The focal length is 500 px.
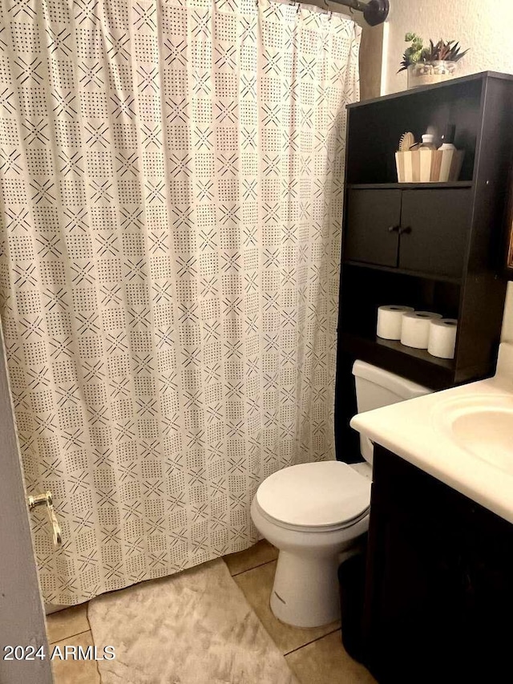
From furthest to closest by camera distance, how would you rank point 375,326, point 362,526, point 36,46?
1. point 375,326
2. point 362,526
3. point 36,46

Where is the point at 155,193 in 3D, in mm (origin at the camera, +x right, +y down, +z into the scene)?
(-314, -459, 1536)

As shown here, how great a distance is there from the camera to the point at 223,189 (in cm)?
165

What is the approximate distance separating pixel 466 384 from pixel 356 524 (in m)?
0.56

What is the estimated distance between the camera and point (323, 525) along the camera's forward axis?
153 centimetres

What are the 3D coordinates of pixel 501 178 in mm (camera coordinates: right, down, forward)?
(701, -468, 1421)

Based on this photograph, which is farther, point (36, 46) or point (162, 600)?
point (162, 600)

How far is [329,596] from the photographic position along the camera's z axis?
1688 millimetres

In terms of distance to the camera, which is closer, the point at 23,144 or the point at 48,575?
the point at 23,144

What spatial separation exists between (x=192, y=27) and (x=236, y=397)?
3.96 feet

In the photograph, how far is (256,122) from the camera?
5.41ft

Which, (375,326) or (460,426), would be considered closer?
(460,426)

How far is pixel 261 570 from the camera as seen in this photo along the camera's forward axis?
1.95 meters

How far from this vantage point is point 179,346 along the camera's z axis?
1695 millimetres

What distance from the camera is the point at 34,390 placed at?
1.49m

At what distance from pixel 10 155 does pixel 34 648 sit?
1.21 metres

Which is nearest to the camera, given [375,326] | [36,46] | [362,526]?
[36,46]

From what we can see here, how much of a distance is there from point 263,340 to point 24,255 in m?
0.86

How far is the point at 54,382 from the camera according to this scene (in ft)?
5.03

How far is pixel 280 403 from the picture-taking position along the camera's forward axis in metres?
1.98

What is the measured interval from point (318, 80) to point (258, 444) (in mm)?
1355

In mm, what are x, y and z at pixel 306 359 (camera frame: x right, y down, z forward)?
(203, 71, 2008)

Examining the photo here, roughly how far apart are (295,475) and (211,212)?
3.14 feet
